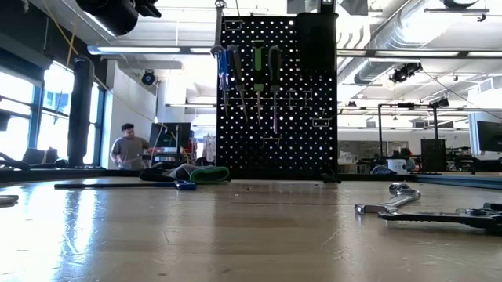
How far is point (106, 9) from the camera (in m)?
0.339
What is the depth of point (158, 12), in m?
0.376
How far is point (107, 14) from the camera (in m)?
0.344
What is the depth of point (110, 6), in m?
0.338
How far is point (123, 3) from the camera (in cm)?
35.3
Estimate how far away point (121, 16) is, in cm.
36.0
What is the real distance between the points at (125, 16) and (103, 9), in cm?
3.1
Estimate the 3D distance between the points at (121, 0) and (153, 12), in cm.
4.1
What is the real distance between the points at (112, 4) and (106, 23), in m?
0.036
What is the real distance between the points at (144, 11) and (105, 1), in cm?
5.1
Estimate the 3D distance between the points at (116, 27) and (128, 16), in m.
0.024
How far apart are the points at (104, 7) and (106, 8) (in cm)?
0.3
